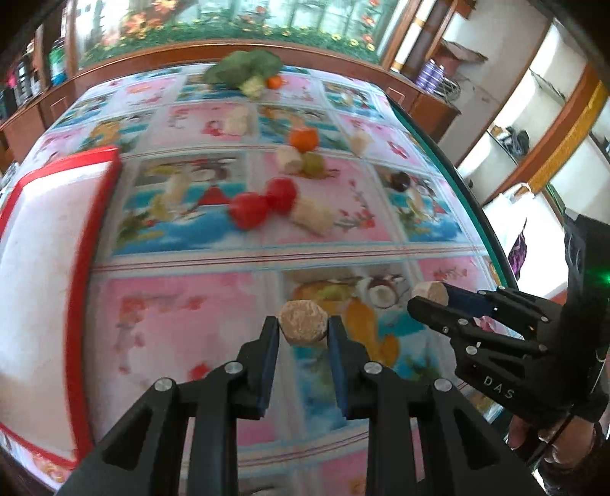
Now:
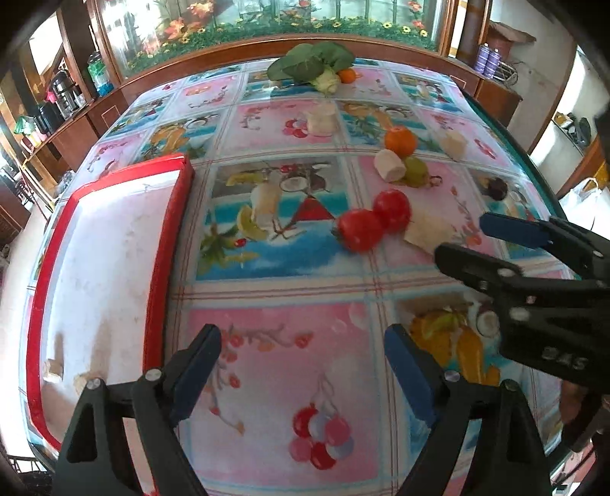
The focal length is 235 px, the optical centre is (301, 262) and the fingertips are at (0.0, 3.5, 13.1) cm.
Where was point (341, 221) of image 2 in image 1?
[233, 204]
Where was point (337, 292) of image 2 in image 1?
[228, 263]
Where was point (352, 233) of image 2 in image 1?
[241, 213]
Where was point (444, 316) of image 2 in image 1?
[329, 287]
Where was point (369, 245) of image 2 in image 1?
[257, 224]
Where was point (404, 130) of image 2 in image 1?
[310, 130]
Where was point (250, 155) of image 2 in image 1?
[171, 150]
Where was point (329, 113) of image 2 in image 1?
[245, 115]
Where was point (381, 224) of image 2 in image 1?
[270, 207]
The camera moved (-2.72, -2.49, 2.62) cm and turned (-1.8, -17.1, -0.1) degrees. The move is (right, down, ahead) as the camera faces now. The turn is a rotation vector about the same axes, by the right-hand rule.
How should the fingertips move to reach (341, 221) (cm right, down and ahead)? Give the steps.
Match in image 1: (233, 204)
Lens distortion: too large to triangulate
Depth by eye: about 15.5 cm
Right of the camera = (x - centre x) * depth / focal length = (341 - 301) * 15.5 / 235 = 2.6 cm
Down from the camera = (y - centre y) * depth / focal length = (221 - 262) * 15.5 / 235 = -2.7 cm
From the fingertips = (right, down, depth) - fingertips = (2.6, -2.7, 15.5) - (0.0, 3.5, 13.1) = (2.6, -6.2, 2.4) cm
Is that point where the fingertips would close? no
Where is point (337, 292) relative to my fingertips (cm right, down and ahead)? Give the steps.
Match in image 1: (228, 263)
Lens distortion: too large to triangulate
Depth by eye: about 15.6 cm
Right of the camera = (x - centre x) * depth / focal length = (337 - 301) * 15.6 / 235 = 2.4 cm
Down from the camera = (y - centre y) * depth / focal length = (292 - 262) * 15.6 / 235 = 2.0 cm
From the fingertips = (right, down, depth) - fingertips = (2.4, 2.0, 15.6) - (0.0, 3.5, 13.1) = (2.4, -1.5, 2.5) cm
Is that point where the fingertips would close? no
